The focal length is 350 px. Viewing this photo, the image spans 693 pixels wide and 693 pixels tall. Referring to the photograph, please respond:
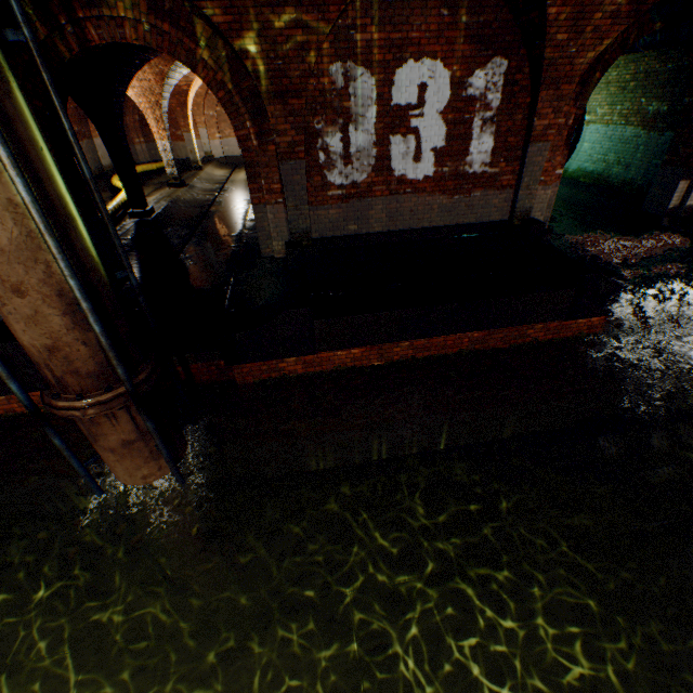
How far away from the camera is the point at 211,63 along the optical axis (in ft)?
18.3

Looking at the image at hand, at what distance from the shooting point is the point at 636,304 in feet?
23.2

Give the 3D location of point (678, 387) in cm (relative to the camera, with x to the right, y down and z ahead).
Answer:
(869, 106, 907)

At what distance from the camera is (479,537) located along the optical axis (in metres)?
7.82

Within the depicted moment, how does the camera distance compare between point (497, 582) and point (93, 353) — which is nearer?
point (93, 353)

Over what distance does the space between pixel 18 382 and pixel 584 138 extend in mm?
15625

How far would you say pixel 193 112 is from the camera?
70.4ft

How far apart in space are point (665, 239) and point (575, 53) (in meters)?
5.26

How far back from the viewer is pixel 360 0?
5.54 m

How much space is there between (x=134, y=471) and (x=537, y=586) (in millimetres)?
7955

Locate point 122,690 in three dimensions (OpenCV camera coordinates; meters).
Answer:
(-3.99, 6.14, 6.18)

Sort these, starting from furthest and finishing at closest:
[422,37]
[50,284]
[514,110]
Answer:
[514,110] > [422,37] > [50,284]

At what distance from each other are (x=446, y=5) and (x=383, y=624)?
11.2 metres

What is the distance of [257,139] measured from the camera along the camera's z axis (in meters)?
6.27

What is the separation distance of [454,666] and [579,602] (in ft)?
9.30

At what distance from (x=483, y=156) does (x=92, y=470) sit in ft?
34.5

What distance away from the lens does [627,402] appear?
941 centimetres

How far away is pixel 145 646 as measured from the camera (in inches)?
260

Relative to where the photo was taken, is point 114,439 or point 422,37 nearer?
point 114,439

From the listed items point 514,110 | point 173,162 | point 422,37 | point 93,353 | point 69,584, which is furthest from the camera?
point 173,162

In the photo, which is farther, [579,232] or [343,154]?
[579,232]

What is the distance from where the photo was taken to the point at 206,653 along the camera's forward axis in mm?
6496

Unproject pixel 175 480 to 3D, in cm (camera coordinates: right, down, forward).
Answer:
(-254, 199, 517)
